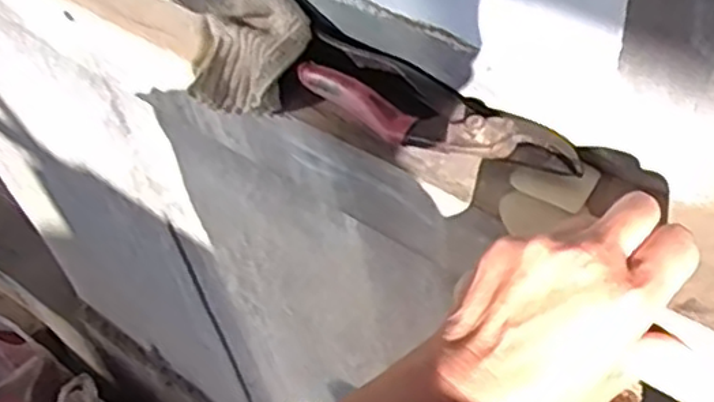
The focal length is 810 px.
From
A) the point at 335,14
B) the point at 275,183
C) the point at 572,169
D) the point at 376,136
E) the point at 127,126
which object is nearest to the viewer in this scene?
the point at 572,169

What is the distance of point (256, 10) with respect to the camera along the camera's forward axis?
1.718 feet

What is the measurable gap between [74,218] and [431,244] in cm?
96.1

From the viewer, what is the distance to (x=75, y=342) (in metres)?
1.835

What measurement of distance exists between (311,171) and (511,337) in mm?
228

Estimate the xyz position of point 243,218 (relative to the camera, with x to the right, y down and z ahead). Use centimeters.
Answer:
(-10.4, 1.8, 78.6)

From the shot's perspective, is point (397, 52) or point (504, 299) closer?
point (504, 299)

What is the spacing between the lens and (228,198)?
2.543 feet

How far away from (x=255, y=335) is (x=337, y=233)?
39.3 centimetres

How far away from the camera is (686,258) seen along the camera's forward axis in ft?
1.104

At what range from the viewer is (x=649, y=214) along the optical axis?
13.82 inches

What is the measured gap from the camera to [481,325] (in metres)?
0.335

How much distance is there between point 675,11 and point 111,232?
1.046 m

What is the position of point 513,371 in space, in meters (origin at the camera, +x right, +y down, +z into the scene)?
(0.063, 0.069, 0.323)

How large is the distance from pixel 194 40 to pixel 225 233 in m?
0.315

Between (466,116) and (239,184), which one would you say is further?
(239,184)

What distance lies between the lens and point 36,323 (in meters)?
1.962

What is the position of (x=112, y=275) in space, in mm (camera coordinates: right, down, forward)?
(-381, 122, 1347)

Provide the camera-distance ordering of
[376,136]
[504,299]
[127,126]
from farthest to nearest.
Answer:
[127,126], [376,136], [504,299]

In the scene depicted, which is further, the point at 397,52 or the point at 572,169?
the point at 397,52

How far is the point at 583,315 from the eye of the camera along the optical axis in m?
0.325

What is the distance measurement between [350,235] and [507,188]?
252mm

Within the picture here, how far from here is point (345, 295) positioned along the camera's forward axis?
2.467 ft
